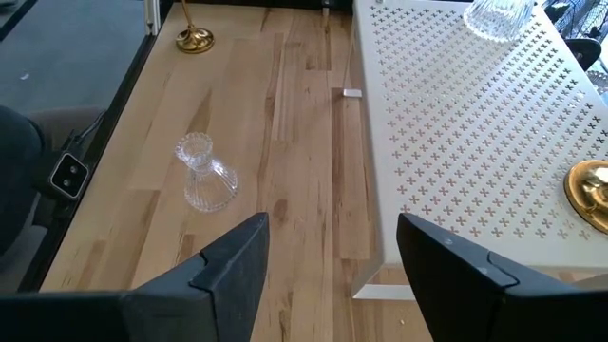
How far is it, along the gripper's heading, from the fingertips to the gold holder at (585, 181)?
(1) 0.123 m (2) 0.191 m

1

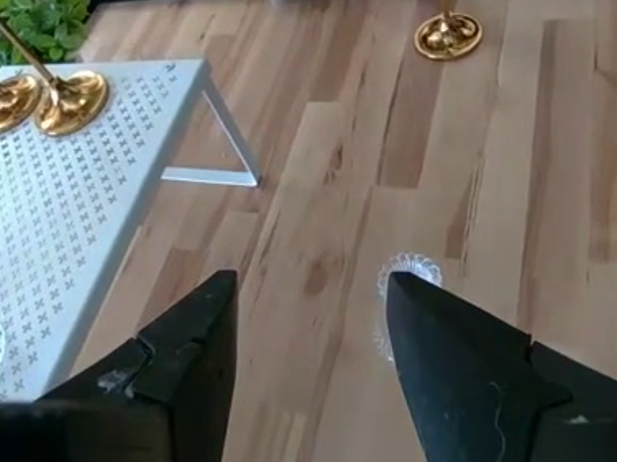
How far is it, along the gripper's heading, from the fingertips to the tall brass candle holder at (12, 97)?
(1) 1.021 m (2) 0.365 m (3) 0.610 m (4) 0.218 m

2

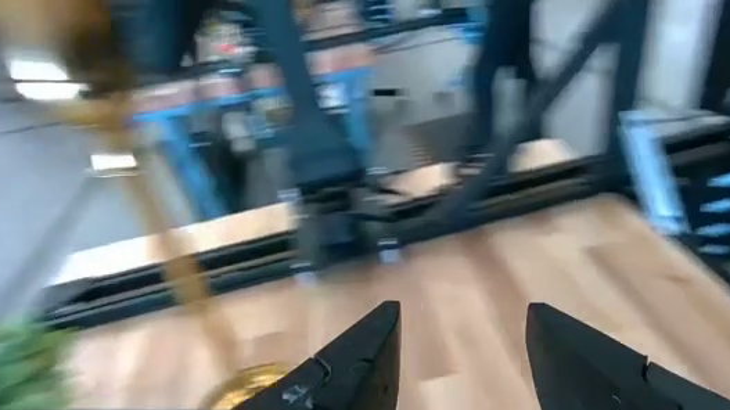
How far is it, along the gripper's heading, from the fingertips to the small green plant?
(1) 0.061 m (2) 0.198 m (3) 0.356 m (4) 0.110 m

2

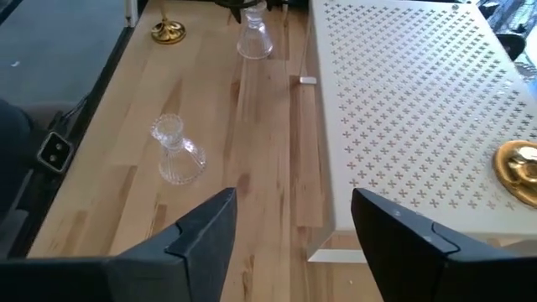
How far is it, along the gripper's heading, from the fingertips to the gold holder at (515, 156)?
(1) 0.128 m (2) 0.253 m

1

